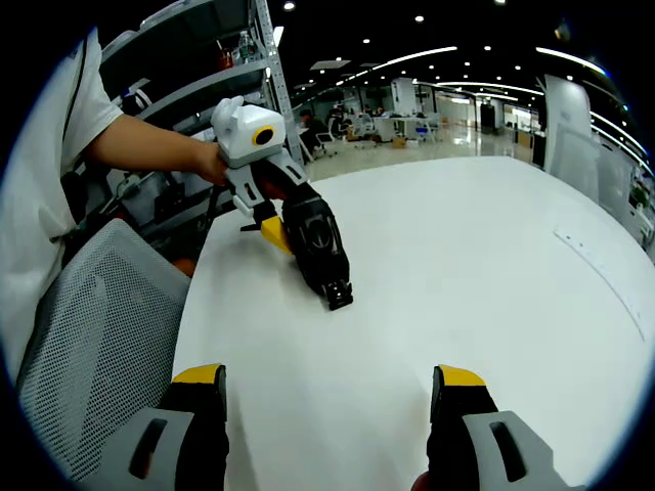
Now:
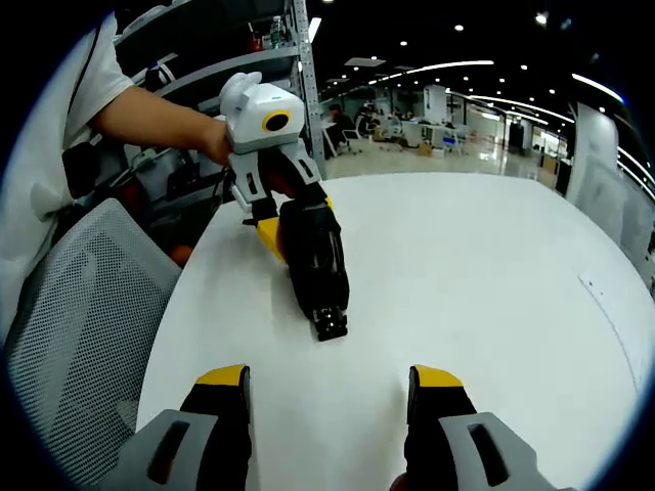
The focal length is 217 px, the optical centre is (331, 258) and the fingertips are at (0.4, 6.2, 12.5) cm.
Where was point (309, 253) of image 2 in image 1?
[313, 234]
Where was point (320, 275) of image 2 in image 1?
[324, 256]
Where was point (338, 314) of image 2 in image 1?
[343, 285]
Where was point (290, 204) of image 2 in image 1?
[288, 201]
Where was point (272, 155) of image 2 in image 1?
[262, 166]
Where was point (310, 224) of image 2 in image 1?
[310, 213]
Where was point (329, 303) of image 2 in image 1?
[333, 278]
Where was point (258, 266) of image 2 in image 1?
[262, 264]
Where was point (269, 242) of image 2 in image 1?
[273, 239]
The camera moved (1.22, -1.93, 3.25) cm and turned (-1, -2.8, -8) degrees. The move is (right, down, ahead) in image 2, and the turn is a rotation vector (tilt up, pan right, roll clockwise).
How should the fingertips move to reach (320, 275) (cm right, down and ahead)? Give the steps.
Same point in image 1: (324, 256)
Lens distortion: small
With the camera's turn undone = (324, 256) rotated by (1, 2.8, 8) degrees = (335, 252)
Disparity in y = 252 − 275 = -23 px
Pixels from centre = 252 − 258 = -6 px
Depth = (focal length × move down − pixels from centre × move ahead) ÷ disparity = (217 × (-1.93) − (-6) × 3.25) ÷ (-23) = (-418.81 − (-19.5)) ÷ (-23) = -399.31 ÷ (-23) = 17.4 cm
Right of the camera = (x − centre x) × depth ÷ focal length = (320 − 331) × 17.4 ÷ 217 = -0.9 cm
Down from the camera = (y − centre y) × depth ÷ focal length = (275 − 258) × 17.4 ÷ 217 = 1.4 cm
From the fingertips = (right, down, depth) − fingertips = (-0.9, 1.4, 17.4) − (0.4, 6.2, 12.5) = (-1.3, -4.8, 4.9) cm
Is that point where the fingertips would close? no
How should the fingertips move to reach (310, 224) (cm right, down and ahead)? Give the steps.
Same point in image 1: (310, 213)
Lens distortion: small
With the camera's turn undone = (310, 213) rotated by (1, 2.8, 8) degrees = (327, 207)
Disparity in x = 327 − 310 = 17 px
Pixels from centre = 327 − 331 = -4 px
Depth = (focal length × move right − pixels from centre × move ahead) ÷ disparity = (217 × 1.22 − (-4) × 3.25) ÷ 17 = (264.74 − (-13)) ÷ 17 = 277.74 ÷ 17 = 16.3 cm
Right of the camera = (x − centre x) × depth ÷ focal length = (310 − 331) × 16.3 ÷ 217 = -1.6 cm
Down from the camera = (y − centre y) × depth ÷ focal length = (224 − 258) × 16.3 ÷ 217 = -2.6 cm
From the fingertips = (right, down, depth) − fingertips = (-1.6, -2.6, 16.3) − (0.4, 6.2, 12.5) = (-2.0, -8.8, 3.8) cm
Is that point where the fingertips would close? no
